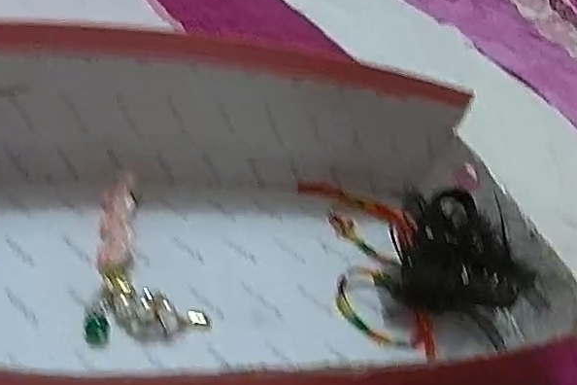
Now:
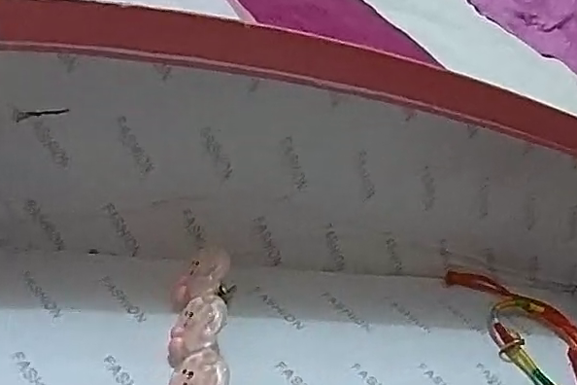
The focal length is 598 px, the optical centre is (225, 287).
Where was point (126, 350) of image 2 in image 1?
[73, 232]
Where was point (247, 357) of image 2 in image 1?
[149, 233]
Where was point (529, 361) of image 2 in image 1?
[359, 238]
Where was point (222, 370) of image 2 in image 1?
[132, 235]
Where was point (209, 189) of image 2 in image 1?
[122, 133]
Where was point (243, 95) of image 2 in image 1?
[137, 72]
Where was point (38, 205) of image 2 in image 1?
[13, 151]
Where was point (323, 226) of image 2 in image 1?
[202, 154]
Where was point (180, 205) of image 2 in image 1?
[104, 145]
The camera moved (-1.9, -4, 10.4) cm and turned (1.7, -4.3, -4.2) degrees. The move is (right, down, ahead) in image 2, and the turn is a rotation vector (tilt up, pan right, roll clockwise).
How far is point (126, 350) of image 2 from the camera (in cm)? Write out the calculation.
In image 1: (73, 232)
Lens distortion: small
With the camera's turn undone = (73, 232) rotated by (-1.7, 4.3, 4.2) degrees = (124, 241)
Disparity in y = 241 - 350 = -109 px
Pixels from centre = 241 - 287 = -46 px
Depth = (focal length · move down - pixels from centre · move ahead) / disparity = (598 · (-4) - (-46) · 10.4) / (-109) = (-2392 - (-478.4)) / (-109) = -1913.6 / (-109) = 17.6 cm
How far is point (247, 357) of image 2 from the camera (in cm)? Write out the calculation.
In image 1: (149, 233)
Lens distortion: small
With the camera's turn undone = (149, 233) rotated by (-1.7, 4.3, 4.2) degrees = (198, 247)
Disparity in y = 247 - 357 = -110 px
Pixels from centre = 247 - 287 = -40 px
Depth = (focal length · move down - pixels from centre · move ahead) / disparity = (598 · (-4) - (-40) · 10.4) / (-110) = (-2392 - (-416)) / (-110) = -1976 / (-110) = 18.0 cm
